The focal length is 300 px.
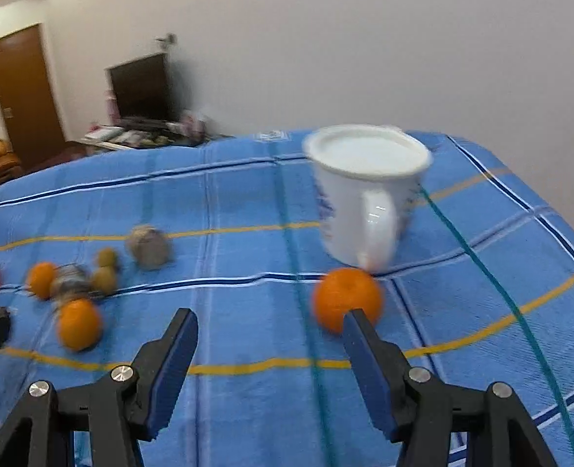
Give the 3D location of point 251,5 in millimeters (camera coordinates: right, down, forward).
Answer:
(-142, -1033, 1069)

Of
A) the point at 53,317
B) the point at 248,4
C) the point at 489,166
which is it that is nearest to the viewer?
the point at 53,317

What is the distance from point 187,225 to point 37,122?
173.93 inches

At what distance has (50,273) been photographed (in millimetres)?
224

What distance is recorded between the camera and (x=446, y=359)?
0.554 feet

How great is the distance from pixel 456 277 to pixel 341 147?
140 millimetres

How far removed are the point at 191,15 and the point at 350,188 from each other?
5.443 ft

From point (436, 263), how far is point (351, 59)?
104.0 cm

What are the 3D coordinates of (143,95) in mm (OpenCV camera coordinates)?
(-909, -895, 1633)

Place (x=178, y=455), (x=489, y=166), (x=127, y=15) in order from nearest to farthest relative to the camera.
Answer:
(x=178, y=455), (x=489, y=166), (x=127, y=15)

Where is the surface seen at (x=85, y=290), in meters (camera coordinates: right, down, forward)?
(-0.164, 0.047, 0.203)

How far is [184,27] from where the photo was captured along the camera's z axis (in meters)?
1.330

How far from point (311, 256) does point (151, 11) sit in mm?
2003

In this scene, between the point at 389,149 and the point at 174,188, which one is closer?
the point at 389,149

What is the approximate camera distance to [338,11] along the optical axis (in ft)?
2.965

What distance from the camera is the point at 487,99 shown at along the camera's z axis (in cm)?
78.0

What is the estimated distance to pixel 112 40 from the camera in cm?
172.6

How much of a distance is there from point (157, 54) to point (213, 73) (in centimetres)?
38.0

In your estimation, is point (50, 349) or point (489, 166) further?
point (489, 166)

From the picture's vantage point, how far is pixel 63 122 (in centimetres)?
321.8

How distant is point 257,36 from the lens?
3.776ft

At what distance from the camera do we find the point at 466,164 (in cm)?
28.9
